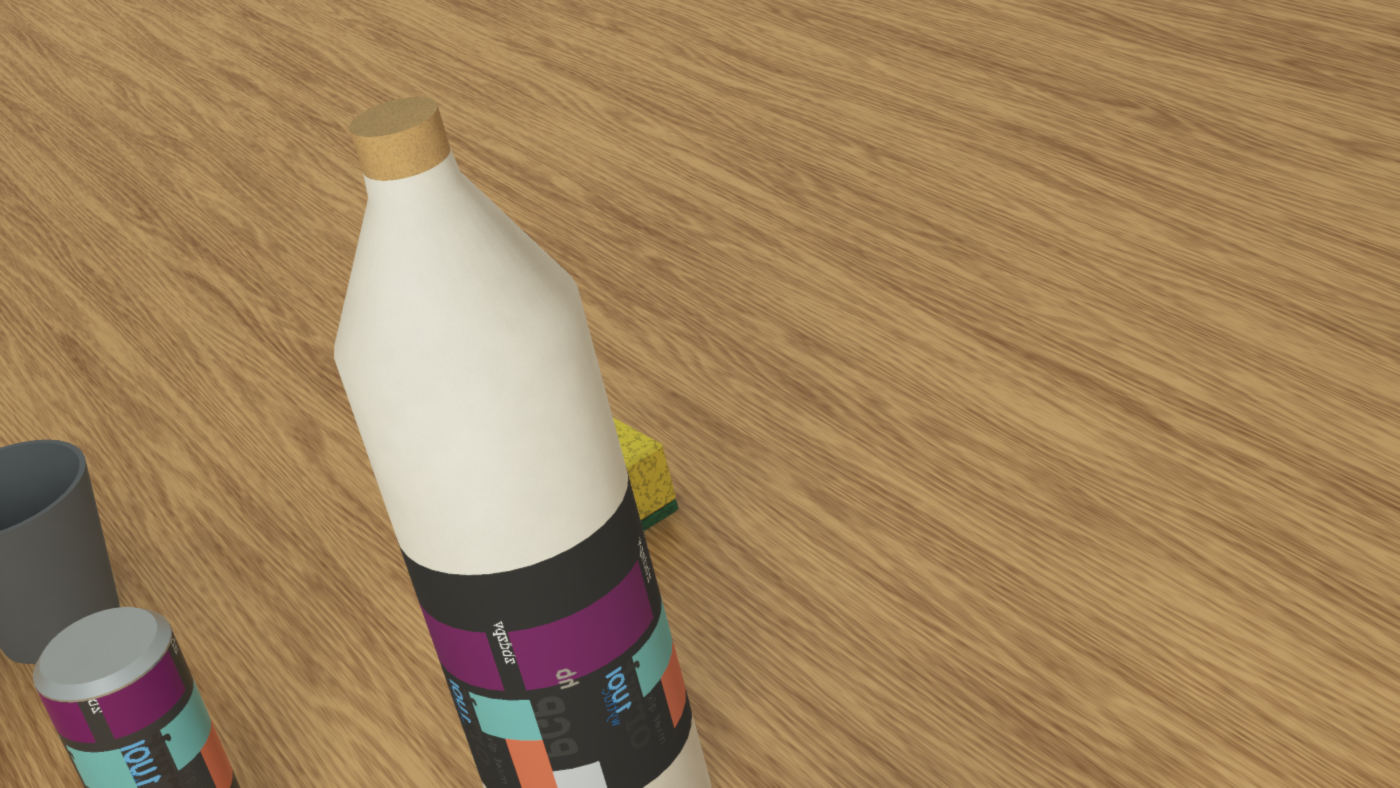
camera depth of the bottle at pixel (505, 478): 26.7 inches.
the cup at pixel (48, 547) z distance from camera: 37.3 inches.
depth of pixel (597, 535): 27.8 inches.
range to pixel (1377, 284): 40.5 inches.
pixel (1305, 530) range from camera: 34.3 inches.
